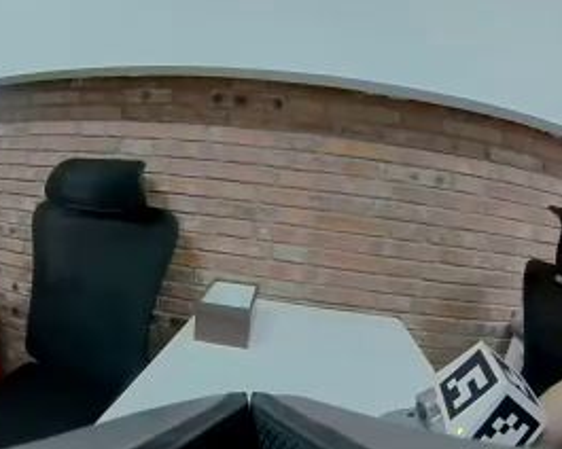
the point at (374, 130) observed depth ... 976 mm
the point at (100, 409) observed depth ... 740 mm
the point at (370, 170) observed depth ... 990 mm
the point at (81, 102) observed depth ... 979 mm
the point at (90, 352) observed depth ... 854 mm
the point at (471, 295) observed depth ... 1026 mm
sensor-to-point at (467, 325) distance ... 1037 mm
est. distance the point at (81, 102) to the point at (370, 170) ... 1022 mm
